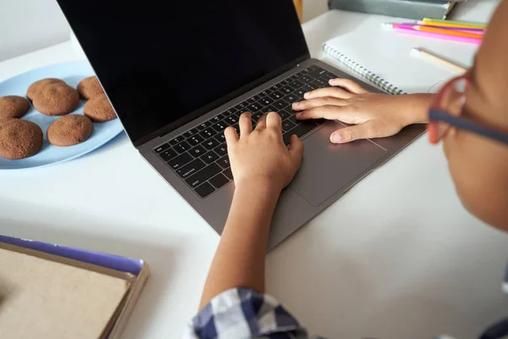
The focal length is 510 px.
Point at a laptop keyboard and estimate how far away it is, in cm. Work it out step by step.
Location: (212, 141)
Endpoints: (173, 170), (328, 72)
Size in pixels = √((328 − 173)² + (170 − 72)²) = 183 px
Real size ≈ 23.5 cm
Distance = focal length × real size ÷ size in pixels = 510 × 23.5 ÷ 183 = 65.5 cm
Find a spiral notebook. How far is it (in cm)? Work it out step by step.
Location: (390, 54)
Endpoints: (328, 41), (468, 66)
Size in pixels = √((468 − 328)² + (66 − 41)²) = 142 px
Real size ≈ 22.0 cm
Distance = focal length × real size ÷ size in pixels = 510 × 22.0 ÷ 142 = 79.0 cm
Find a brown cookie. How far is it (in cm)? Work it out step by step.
Location: (57, 99)
Endpoints: (33, 102), (79, 97)
Size in pixels = √((79 − 33)² + (102 − 97)²) = 46 px
Real size ≈ 6.3 cm
Distance = focal length × real size ÷ size in pixels = 510 × 6.3 ÷ 46 = 69.8 cm
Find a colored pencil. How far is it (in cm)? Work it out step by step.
Location: (430, 25)
Endpoints: (383, 24), (484, 30)
Size in pixels = √((484 − 383)² + (30 − 24)²) = 101 px
Real size ≈ 15.9 cm
Distance = focal length × real size ÷ size in pixels = 510 × 15.9 ÷ 101 = 80.3 cm
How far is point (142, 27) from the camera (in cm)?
63.1
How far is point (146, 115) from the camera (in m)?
0.644
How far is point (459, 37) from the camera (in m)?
0.795
